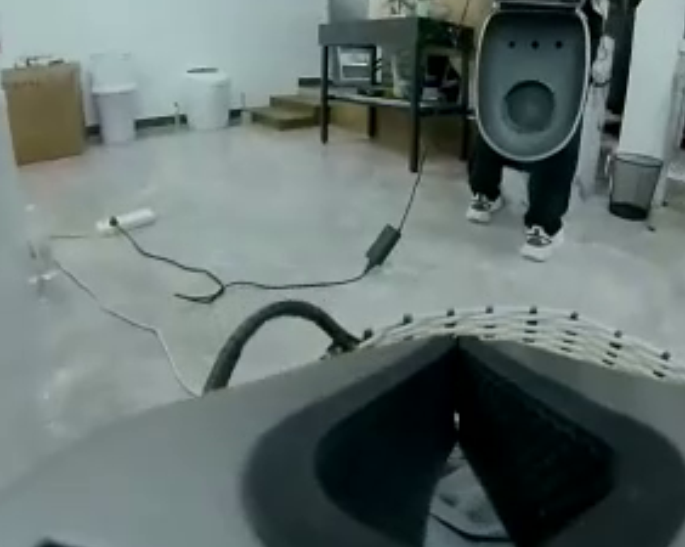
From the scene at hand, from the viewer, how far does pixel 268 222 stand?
1491mm

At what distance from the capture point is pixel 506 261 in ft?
3.74

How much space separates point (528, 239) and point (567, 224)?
356mm

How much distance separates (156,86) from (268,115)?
1113 mm

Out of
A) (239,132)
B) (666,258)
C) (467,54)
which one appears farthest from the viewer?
(239,132)

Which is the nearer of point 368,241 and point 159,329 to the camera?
point 159,329

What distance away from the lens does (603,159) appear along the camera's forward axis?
4.777 feet

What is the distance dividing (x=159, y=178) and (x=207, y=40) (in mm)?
2049

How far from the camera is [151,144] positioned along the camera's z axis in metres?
2.72

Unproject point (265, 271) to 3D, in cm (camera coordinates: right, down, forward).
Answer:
(-23.6, -0.4, 119.1)

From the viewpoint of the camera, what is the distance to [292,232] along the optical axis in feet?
4.63

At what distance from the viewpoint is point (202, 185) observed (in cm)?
189.8

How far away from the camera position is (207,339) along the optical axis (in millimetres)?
937

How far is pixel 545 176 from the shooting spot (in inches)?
38.84

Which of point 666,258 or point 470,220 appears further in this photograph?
point 470,220

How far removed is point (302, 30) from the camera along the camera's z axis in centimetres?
356.5

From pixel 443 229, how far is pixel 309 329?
0.69 m

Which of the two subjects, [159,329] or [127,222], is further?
[127,222]

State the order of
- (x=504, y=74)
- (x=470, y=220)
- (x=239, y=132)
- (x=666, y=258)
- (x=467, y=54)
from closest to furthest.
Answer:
(x=504, y=74)
(x=666, y=258)
(x=470, y=220)
(x=467, y=54)
(x=239, y=132)

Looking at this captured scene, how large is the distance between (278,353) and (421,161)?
1665 mm

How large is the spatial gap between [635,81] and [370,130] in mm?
2008

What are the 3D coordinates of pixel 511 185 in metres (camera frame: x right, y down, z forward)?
(0.741, -0.368, 1.483)

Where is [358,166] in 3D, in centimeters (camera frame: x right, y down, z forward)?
(7.8, -62.1, 212.6)
